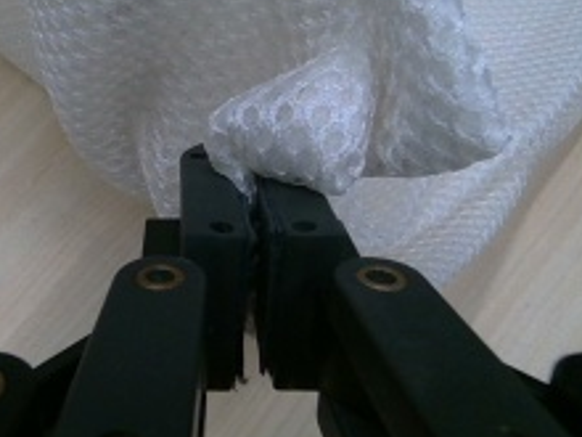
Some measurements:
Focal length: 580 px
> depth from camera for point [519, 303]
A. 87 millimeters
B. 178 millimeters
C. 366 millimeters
B
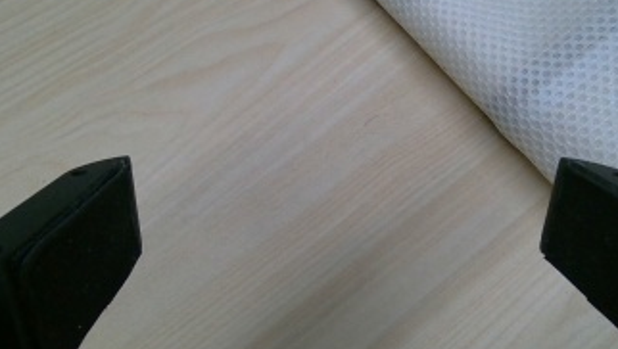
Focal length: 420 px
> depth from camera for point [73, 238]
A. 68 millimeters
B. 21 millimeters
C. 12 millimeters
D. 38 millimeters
A
